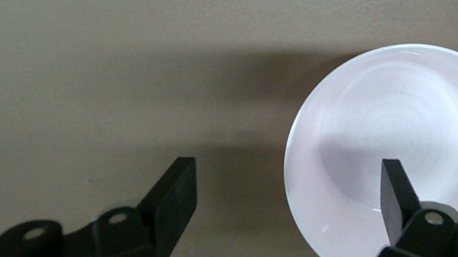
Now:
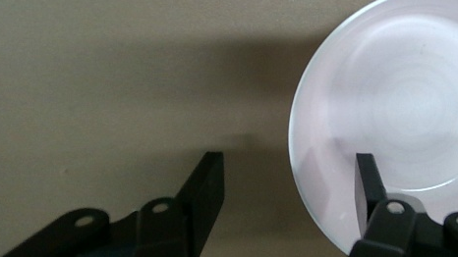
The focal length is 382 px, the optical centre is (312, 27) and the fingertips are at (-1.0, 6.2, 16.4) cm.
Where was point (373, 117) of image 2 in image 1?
[357, 142]
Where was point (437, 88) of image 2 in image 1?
[414, 123]
